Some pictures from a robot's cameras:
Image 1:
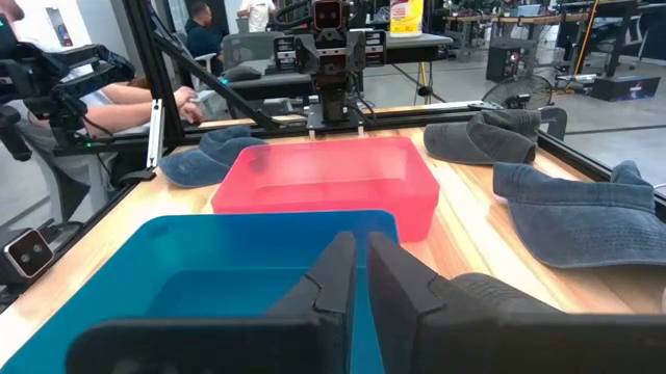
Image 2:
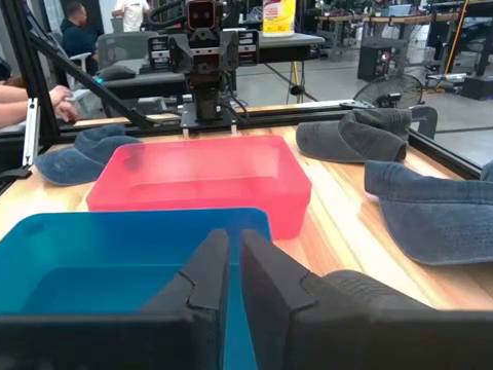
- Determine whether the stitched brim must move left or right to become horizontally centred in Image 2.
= left
